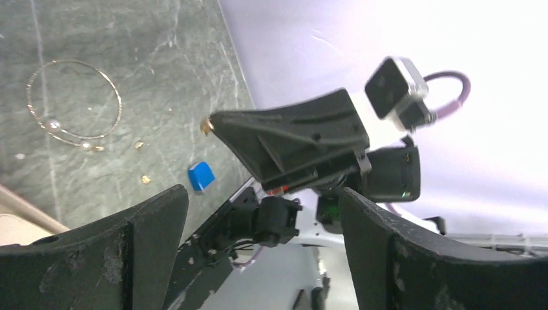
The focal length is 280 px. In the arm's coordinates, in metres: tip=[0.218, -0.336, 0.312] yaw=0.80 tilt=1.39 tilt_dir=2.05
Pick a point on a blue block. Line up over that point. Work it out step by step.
Blue block: at (200, 174)
Spot straight below the gripper: (23, 215)
Error right in the image: about 0.228 m
Error up in the image: about 0.096 m
Image right, in the arm's axes = (cos(yaw), sin(yaw)) = (cos(0.80), sin(0.80)) = (0.697, 0.717)
Image up, in the arm's axes = (-sin(yaw), cos(yaw)) = (-0.717, 0.697)
Move = error right * image right + error up * image up = 0.228 * (0.697, 0.717) + 0.096 * (-0.717, 0.697) = (0.090, 0.230) m
Target = tip + move = (0.218, -0.336) + (0.090, 0.230) = (0.308, -0.106) m
Distance to move = sqrt(0.090^2 + 0.230^2) = 0.247 m
Lined up already (within 0.02 m)? 0.247 >= 0.02, so no
